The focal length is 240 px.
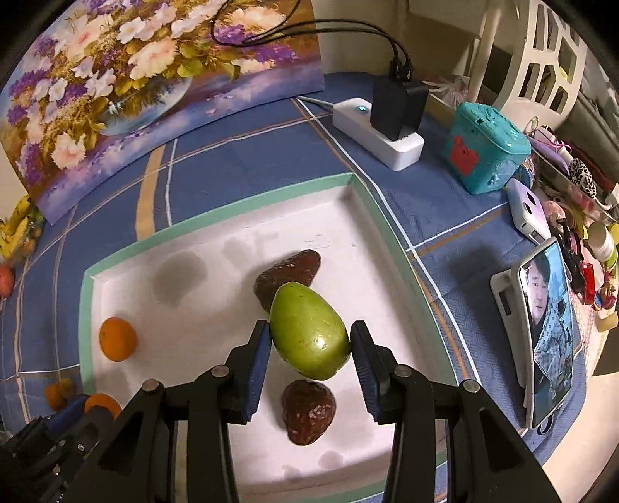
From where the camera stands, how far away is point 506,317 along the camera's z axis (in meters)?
0.152

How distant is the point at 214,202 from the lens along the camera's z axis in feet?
0.707

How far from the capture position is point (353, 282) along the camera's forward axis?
176 mm

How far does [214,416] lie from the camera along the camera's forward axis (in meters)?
0.055

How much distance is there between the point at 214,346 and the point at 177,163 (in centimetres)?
23.3

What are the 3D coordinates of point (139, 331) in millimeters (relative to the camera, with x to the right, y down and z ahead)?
(-152, 59, 168)

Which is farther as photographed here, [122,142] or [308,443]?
[122,142]

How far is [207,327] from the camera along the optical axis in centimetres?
16.8

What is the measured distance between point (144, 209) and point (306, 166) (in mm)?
190

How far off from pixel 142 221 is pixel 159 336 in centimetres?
13.2

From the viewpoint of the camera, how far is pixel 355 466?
120 millimetres

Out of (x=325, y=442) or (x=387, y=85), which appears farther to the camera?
(x=387, y=85)

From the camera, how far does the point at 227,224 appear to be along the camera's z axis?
0.633 ft

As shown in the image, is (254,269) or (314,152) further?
(314,152)

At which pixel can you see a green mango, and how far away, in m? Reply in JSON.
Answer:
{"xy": [310, 331], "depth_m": 0.103}

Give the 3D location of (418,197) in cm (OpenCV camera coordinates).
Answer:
(10.7, -6.7, 20.8)

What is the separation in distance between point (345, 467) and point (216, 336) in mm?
137

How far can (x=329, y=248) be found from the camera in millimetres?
190
